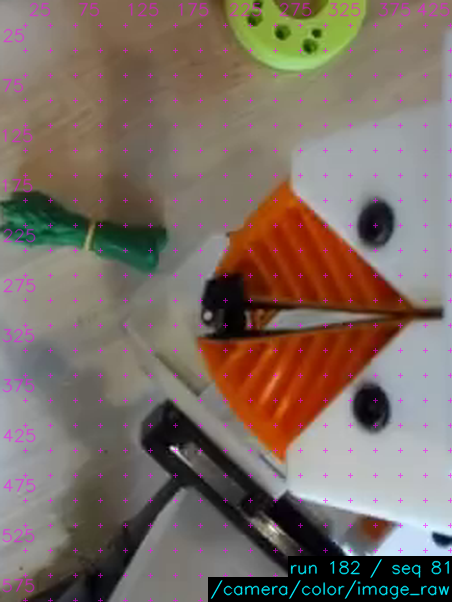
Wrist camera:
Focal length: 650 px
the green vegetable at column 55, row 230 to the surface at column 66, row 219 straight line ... 0.9 cm
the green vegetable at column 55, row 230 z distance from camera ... 40.0 cm
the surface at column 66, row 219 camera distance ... 40.3 cm
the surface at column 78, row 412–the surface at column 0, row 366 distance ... 6.0 cm
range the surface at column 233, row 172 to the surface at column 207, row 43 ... 8.5 cm
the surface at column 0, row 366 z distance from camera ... 42.6 cm
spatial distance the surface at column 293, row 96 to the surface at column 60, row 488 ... 30.9 cm
